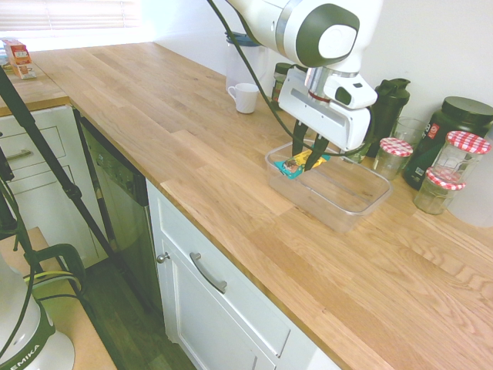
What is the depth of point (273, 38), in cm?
45.8
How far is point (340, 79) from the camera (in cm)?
50.3
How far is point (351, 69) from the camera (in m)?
0.50
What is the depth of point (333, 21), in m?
0.40
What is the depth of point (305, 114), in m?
0.59
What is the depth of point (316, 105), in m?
0.57
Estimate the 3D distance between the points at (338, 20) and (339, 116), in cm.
17.1
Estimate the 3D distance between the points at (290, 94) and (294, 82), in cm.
2.5
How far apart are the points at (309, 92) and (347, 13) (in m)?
0.16
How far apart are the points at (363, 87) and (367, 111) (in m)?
0.04
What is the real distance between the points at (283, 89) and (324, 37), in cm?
21.4
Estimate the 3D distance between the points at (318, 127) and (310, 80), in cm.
9.0
